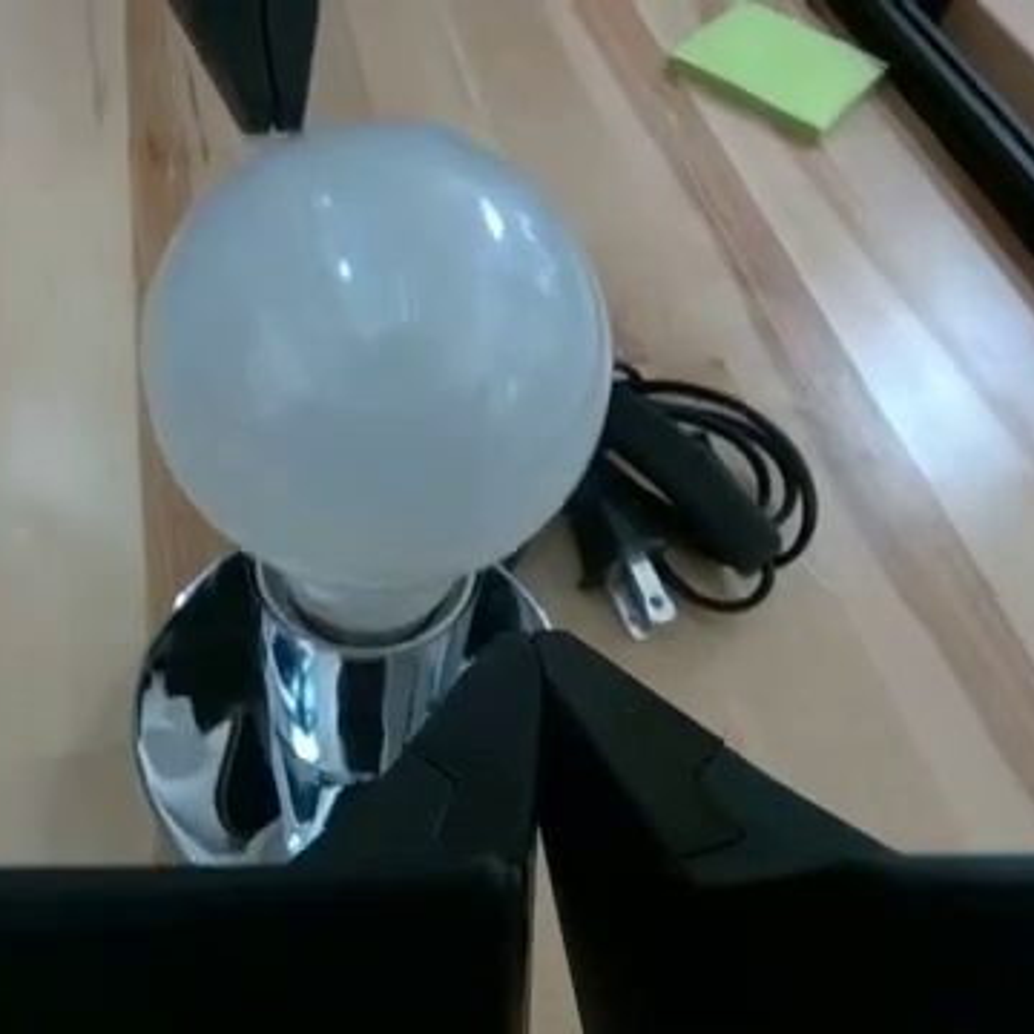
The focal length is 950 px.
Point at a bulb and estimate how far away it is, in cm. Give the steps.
Location: (377, 340)
Edge pixels: (227, 176), (523, 542)
Size in pixels = sqrt((523 - 227)^2 + (542 - 176)^2) = 471 px
True size: about 5.7 cm
Distance from the camera = focal length * true size / size in pixels = 950 * 5.7 / 471 = 11.5 cm
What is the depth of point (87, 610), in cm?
23.1
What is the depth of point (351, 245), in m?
0.107
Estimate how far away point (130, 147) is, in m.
0.331
